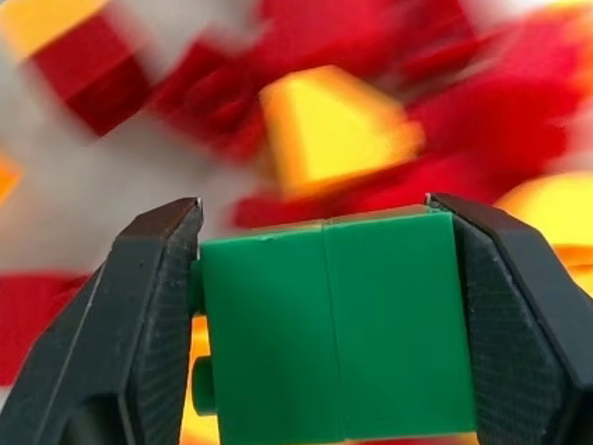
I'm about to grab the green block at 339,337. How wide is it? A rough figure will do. Roughly 0.04 m.
